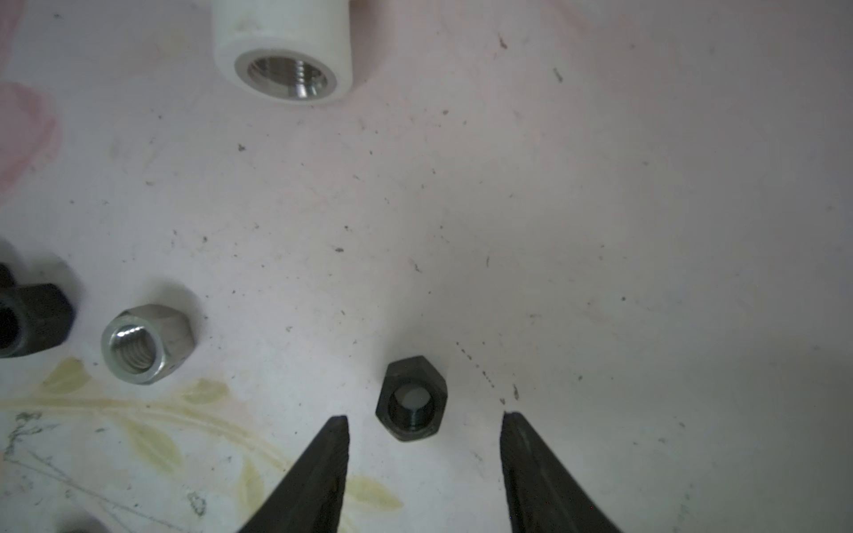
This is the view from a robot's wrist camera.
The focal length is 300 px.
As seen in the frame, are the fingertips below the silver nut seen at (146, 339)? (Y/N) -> Y
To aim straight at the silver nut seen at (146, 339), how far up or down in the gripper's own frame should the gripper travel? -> up by 0.4 inches
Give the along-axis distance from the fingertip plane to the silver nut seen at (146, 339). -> approx. 1.1 inches
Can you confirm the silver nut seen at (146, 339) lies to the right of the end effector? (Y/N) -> N
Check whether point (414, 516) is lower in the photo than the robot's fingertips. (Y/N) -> Y
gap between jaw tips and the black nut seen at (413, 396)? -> approx. 0.8 inches
